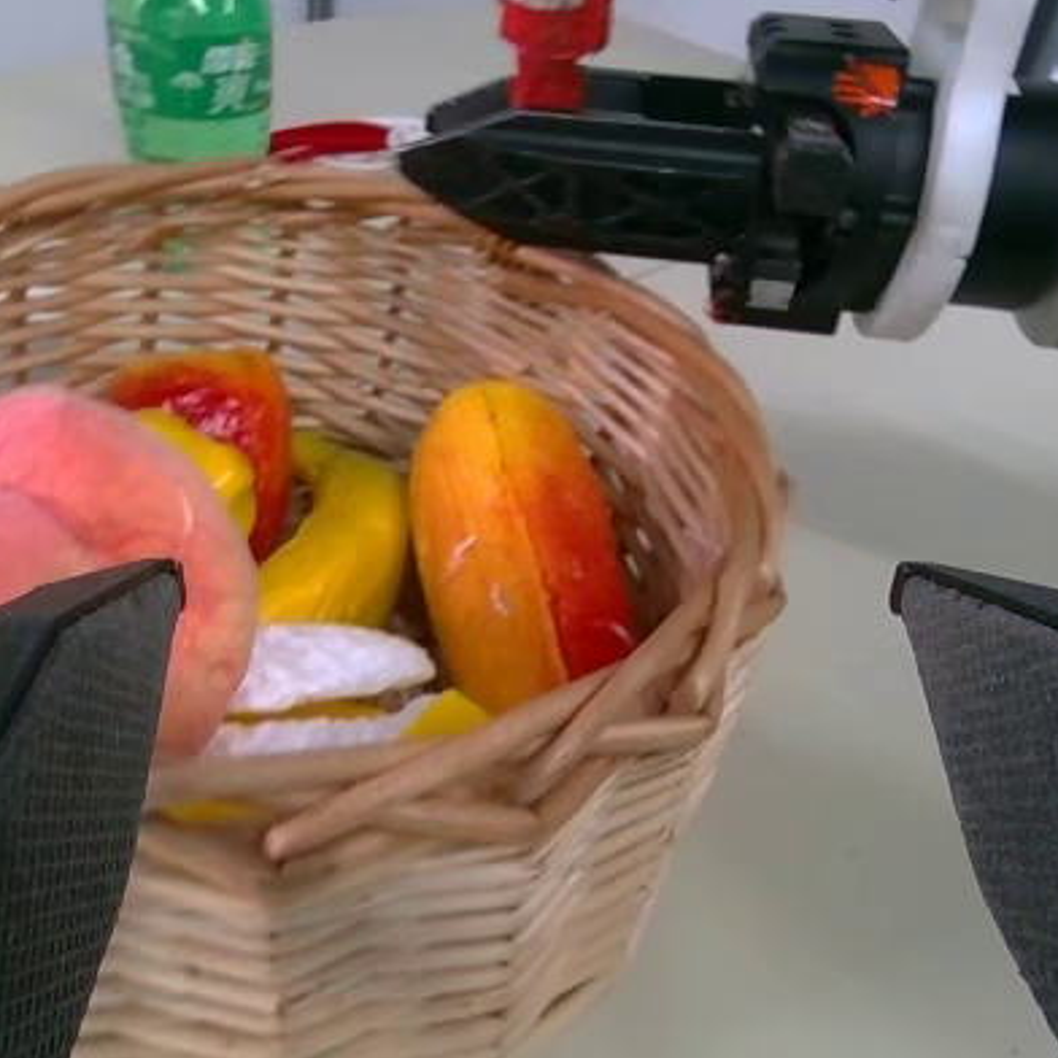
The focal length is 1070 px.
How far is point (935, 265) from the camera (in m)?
0.21
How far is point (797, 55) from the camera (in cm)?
20.8
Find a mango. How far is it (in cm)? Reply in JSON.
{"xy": [524, 578], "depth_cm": 22.3}
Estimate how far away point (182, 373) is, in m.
0.26
